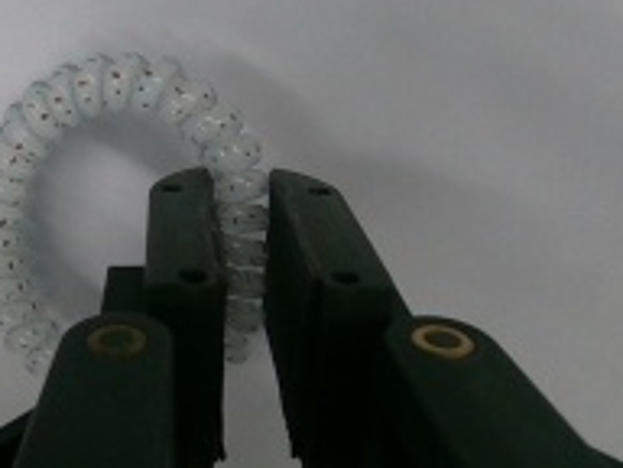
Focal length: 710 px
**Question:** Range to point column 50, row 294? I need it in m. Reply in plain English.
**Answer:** Along the camera's viewing axis, point column 50, row 294 is 0.113 m out.

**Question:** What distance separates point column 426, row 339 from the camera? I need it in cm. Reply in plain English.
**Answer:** From the lens, point column 426, row 339 is about 7.7 cm away.

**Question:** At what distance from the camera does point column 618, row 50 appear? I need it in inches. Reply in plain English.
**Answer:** From the viewpoint of this photo, point column 618, row 50 is 5.0 in away.

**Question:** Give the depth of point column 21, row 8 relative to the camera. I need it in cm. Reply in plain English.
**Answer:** The camera sees point column 21, row 8 at a depth of 11.1 cm.

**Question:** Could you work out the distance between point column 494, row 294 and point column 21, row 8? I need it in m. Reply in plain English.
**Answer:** Between point column 494, row 294 and point column 21, row 8, the distance is 0.097 m.

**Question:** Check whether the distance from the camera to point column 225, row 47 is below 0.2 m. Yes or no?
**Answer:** Yes

